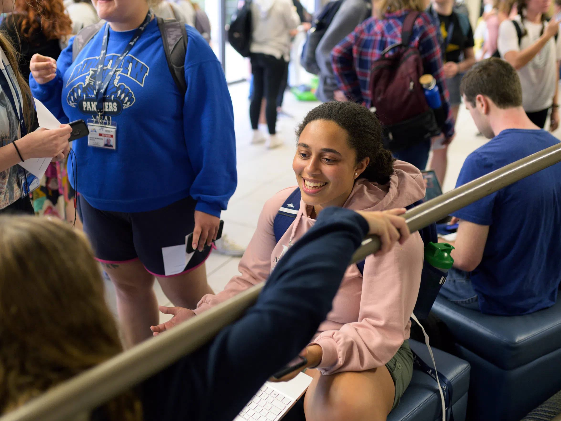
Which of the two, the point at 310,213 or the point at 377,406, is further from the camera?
the point at 310,213

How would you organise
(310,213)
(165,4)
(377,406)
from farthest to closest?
(165,4) > (310,213) > (377,406)

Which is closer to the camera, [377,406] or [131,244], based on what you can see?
[377,406]

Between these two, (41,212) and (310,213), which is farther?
(41,212)

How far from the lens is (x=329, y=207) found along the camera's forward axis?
2.95 feet

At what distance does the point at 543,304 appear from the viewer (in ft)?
6.44

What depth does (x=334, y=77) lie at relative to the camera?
338 cm

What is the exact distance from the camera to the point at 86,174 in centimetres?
175

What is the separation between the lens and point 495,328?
185cm

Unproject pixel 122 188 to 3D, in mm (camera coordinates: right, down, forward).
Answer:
(-483, -66, 1690)

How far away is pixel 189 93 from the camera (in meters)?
1.68

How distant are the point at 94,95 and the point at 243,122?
476 centimetres

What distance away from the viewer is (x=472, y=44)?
3802mm

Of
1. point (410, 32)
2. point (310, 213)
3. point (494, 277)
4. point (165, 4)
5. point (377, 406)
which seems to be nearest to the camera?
point (377, 406)

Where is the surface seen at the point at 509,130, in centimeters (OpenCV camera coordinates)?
(80, -28, 200)

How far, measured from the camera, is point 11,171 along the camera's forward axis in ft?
4.92

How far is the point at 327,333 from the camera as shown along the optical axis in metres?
1.38

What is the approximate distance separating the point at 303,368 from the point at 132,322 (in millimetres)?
908

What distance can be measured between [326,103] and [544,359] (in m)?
1.13

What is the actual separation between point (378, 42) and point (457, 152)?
3.02 m

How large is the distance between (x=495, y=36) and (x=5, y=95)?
360cm

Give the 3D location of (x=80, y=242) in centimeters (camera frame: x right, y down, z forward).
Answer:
(-26, 4, 73)

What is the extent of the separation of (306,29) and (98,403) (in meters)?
6.23
